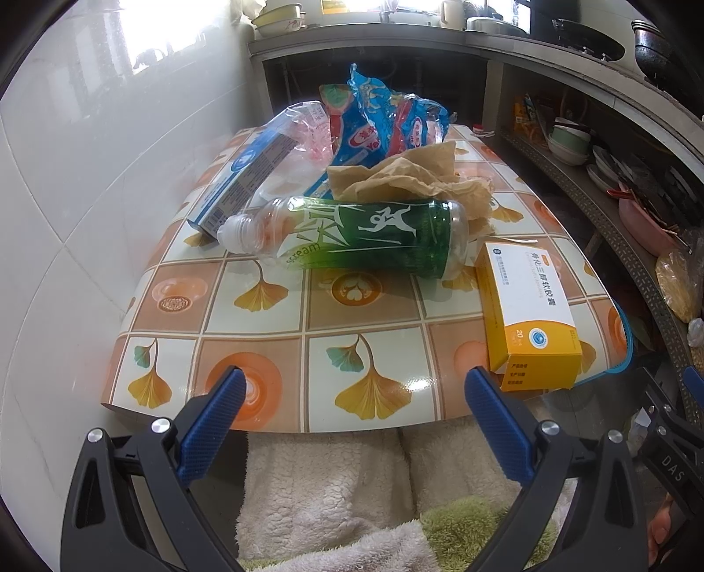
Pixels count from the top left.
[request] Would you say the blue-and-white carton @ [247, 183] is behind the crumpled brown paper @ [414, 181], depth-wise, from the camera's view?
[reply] Yes.
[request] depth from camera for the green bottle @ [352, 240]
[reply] The green bottle @ [352, 240] sits about 21.5 centimetres away.
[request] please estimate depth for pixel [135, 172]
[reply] Roughly 28.4 centimetres.
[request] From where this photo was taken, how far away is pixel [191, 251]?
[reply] Around 29.9 centimetres.
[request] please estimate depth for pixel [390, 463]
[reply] 21.3 centimetres from the camera.
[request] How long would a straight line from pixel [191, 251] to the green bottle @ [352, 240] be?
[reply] Close to 22.0 centimetres.
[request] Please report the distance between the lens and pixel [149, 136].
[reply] Close to 30.1 centimetres.
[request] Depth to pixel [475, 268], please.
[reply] 24.8 centimetres, roughly.
